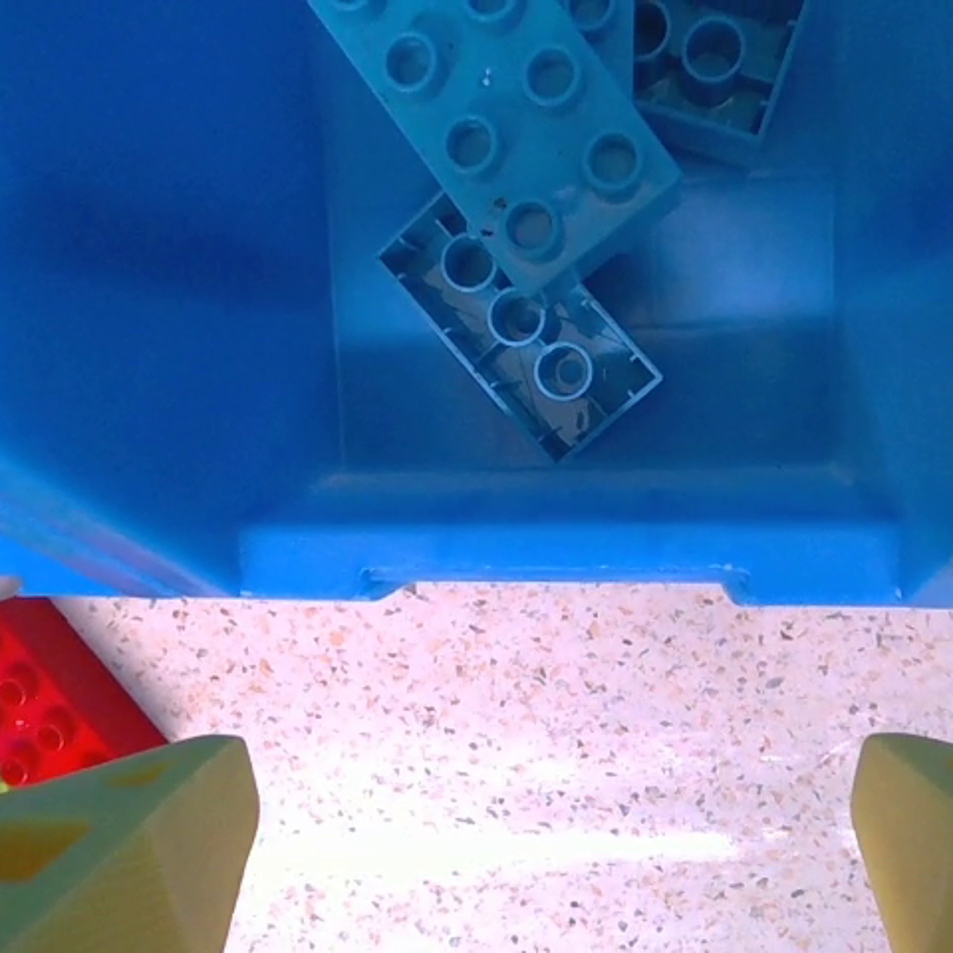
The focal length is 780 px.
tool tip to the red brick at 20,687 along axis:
9.7 cm
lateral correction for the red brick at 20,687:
left
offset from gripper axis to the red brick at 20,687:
left by 14.6 cm, down by 7.2 cm
